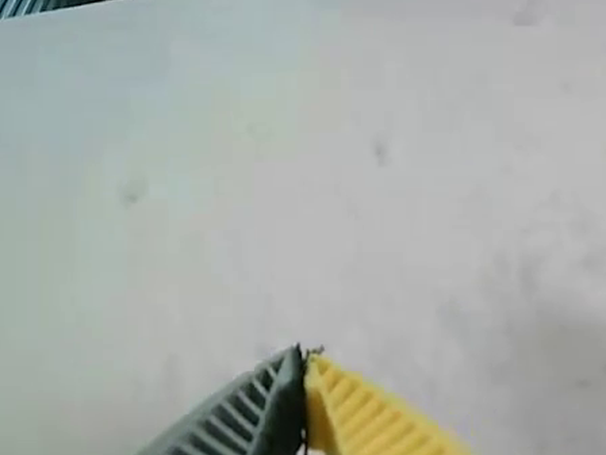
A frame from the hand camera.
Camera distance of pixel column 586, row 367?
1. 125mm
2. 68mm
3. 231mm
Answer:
3
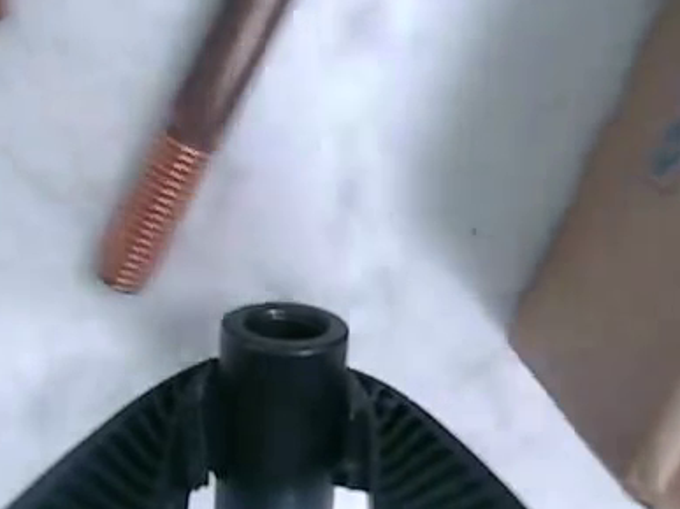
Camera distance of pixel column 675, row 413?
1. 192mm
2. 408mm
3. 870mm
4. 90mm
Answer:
4
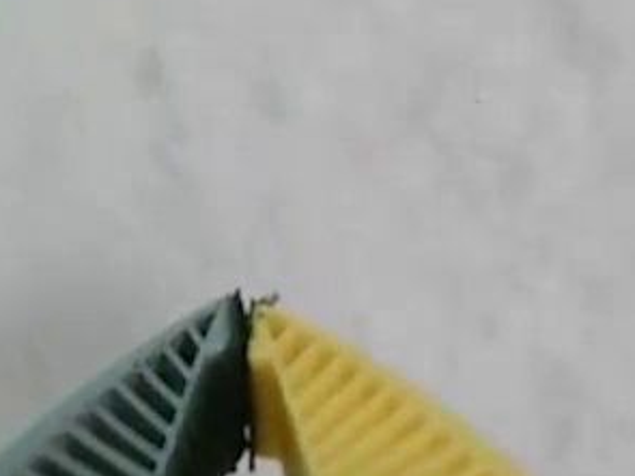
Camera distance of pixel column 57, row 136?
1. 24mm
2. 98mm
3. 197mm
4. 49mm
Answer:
3
